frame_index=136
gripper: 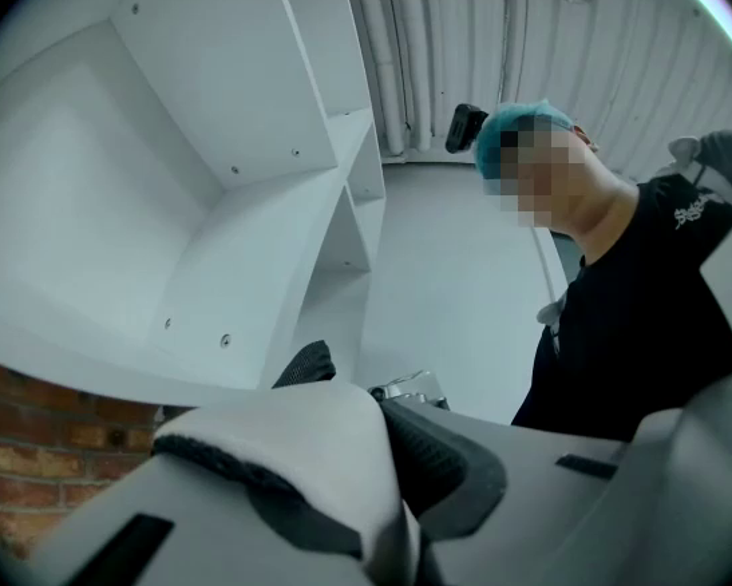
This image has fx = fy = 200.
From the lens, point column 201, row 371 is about 16.3 cm away.
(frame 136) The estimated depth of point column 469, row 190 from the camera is 109.2 cm.
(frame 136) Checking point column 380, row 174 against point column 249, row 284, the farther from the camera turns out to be point column 380, row 174.
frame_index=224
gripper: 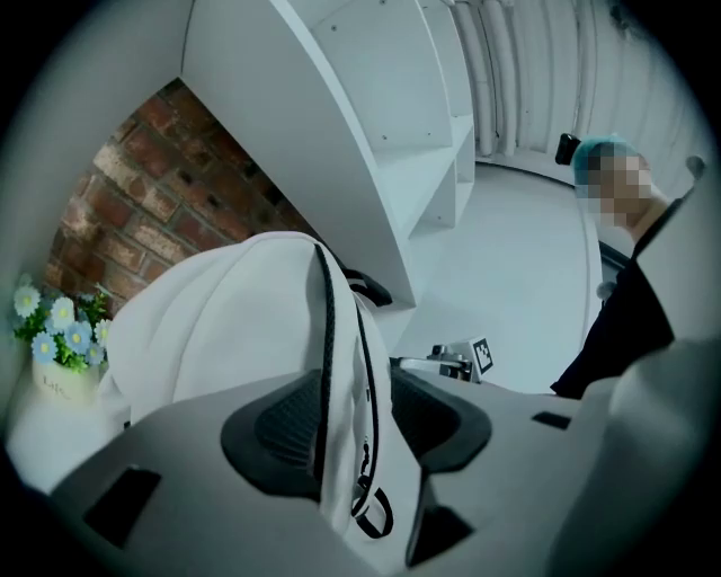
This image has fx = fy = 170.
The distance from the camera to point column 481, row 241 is 81.5 cm.
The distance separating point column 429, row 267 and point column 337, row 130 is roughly 46.4 cm.
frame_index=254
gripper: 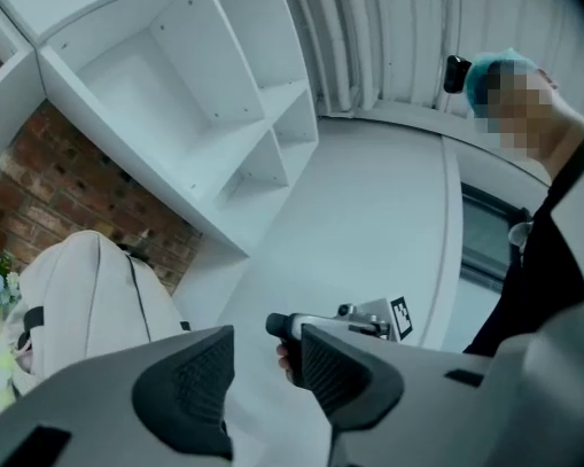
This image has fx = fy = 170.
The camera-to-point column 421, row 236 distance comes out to 80.1 cm.
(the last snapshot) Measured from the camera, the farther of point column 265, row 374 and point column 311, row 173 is point column 311, row 173.
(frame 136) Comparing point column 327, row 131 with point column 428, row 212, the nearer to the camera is point column 327, row 131.
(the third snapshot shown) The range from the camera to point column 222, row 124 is 48.7 cm.
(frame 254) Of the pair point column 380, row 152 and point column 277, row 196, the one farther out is point column 380, row 152.
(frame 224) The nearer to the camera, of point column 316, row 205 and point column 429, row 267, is point column 316, row 205.
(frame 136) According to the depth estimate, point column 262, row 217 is 25.1 cm from the camera.
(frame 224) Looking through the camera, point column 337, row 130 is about 12.4 cm away.
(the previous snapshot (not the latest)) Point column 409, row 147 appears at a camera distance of 36.3 cm.
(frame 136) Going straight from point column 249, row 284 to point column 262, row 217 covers 10.8 cm.
